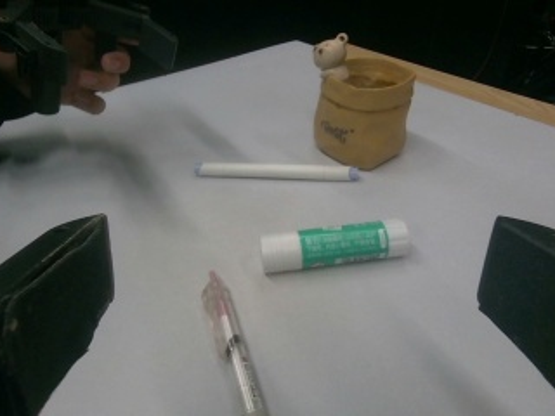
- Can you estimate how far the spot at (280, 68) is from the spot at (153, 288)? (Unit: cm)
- I get 41.9cm.
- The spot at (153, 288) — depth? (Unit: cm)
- The spot at (153, 288) sits about 24.7cm away.
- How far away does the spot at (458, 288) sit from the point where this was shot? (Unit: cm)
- The depth is 23.8cm.
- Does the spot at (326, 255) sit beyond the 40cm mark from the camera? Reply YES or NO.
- NO
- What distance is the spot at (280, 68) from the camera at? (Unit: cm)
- 56.3cm.
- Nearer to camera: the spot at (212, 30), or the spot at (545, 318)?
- Going with the spot at (545, 318).
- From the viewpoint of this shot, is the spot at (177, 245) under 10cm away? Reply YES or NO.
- NO
